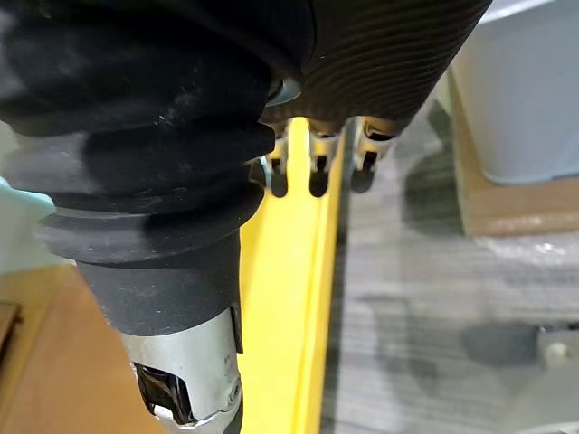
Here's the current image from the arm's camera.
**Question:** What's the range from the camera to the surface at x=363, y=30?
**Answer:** 69 mm

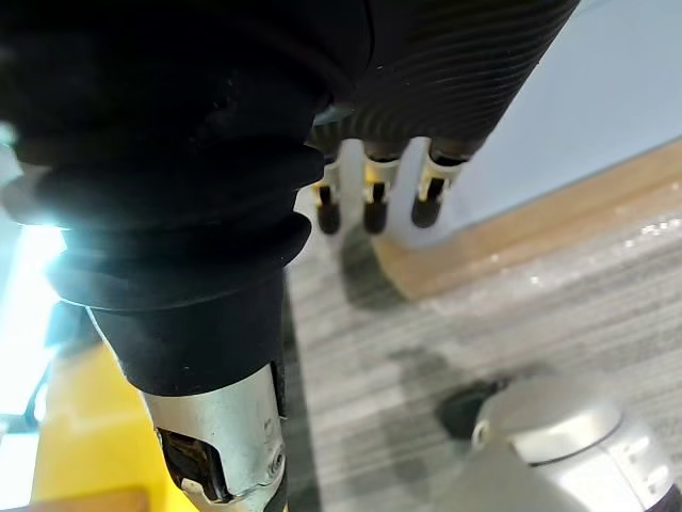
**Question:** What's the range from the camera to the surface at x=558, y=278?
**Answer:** 499 mm

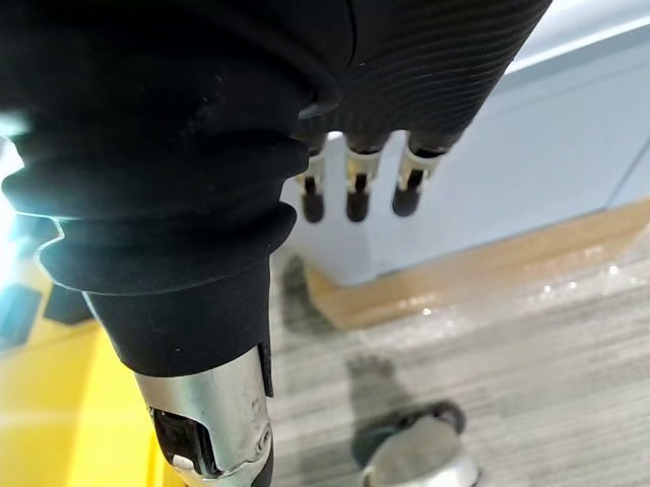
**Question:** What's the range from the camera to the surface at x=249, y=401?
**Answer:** 74 mm

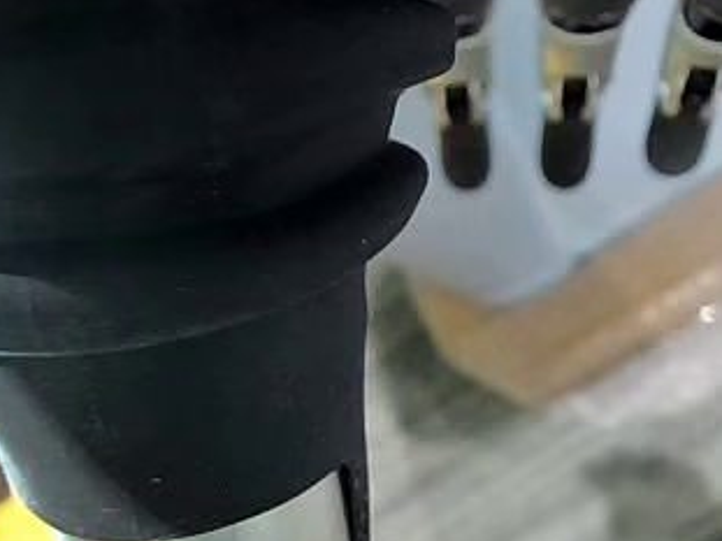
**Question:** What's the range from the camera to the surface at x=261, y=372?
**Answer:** 62 mm

